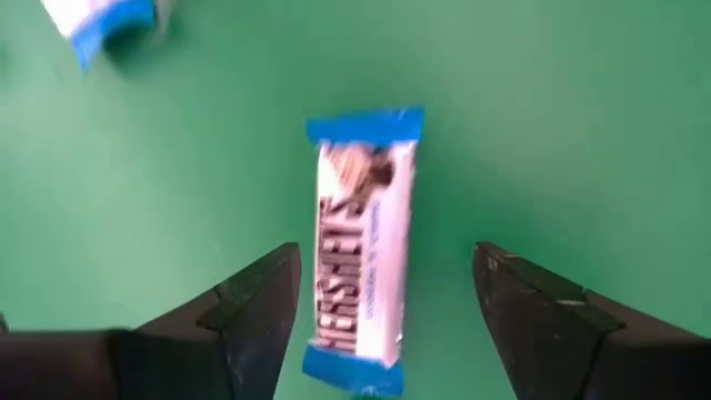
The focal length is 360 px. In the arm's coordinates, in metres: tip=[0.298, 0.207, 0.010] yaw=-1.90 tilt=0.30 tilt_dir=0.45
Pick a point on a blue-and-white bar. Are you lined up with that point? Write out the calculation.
Blue-and-white bar: at (358, 252)
Going straight down, the gripper lands at: (388, 258)
Offset right in the image ≈ -0.009 m
Offset up in the image ≈ 0.001 m
Image right, in the arm's axes = (cos(yaw), sin(yaw)) = (cos(-1.90), sin(-1.90)) = (-0.323, -0.946)
Image up, in the arm's axes = (-sin(yaw), cos(yaw)) = (0.946, -0.323)
Move = offset right · image right + offset up · image up = -0.009 · (-0.323, -0.946) + 0.001 · (0.946, -0.323) = (0.004, 0.008) m
Target = tip + move = (0.298, 0.207) + (0.004, 0.008) = (0.302, 0.215) m
Length of the move = √(0.004² + 0.008²) = 0.009 m
Lined up (within 0.02 m)? 0.009 < 0.02, so yes
